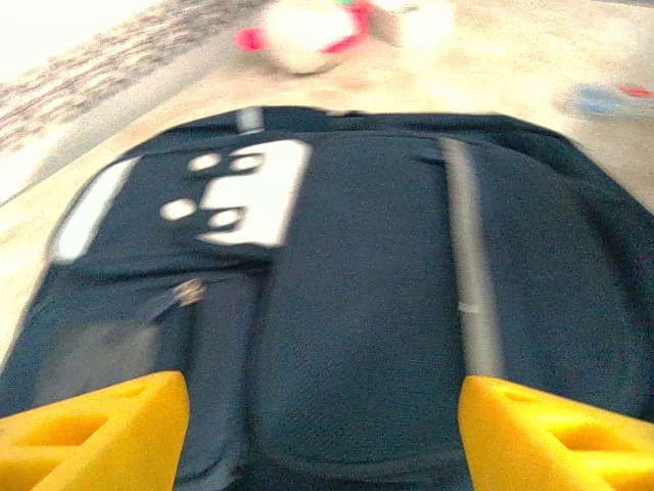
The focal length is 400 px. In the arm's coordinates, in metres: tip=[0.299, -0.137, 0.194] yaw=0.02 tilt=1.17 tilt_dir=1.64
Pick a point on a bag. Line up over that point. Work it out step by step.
Bag: pixel (325, 266)
Going straight down, the gripper lands at: (351, 477)
Error right in the picture: about -0.009 m
Error up in the picture: about 0.101 m
Picture right, in the arm's axes = (cos(yaw), sin(yaw)) = (cos(0.02), sin(0.02)) = (1.000, 0.020)
Picture up, in the arm's axes = (-sin(yaw), cos(yaw)) = (-0.020, 1.000)
Move = error right * picture right + error up * picture up = -0.009 * (1.000, 0.020) + 0.101 * (-0.020, 1.000) = (-0.011, 0.101) m
Target = tip + move = (0.299, -0.137) + (-0.011, 0.101) = (0.288, -0.036) m
Length of the move = sqrt((-0.011)^2 + 0.101^2) = 0.102 m
Lined up before moving (within 0.02 m)? 0.102 >= 0.02, so no
